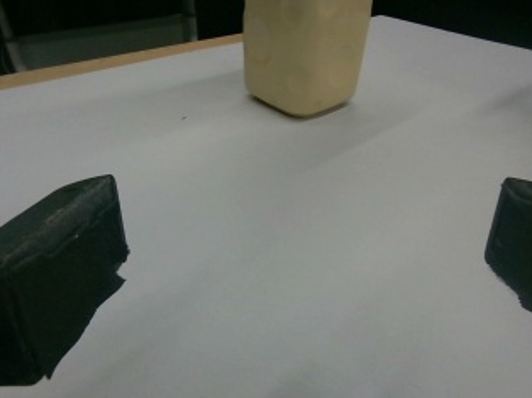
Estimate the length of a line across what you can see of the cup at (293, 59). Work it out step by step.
Actual size ≈ 9.6 cm
Edges: (244, 59), (361, 59)
Size in the image = 361 - 244 = 117 px
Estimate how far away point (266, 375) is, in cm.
13.2
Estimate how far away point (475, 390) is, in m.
0.133
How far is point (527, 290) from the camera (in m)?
0.076
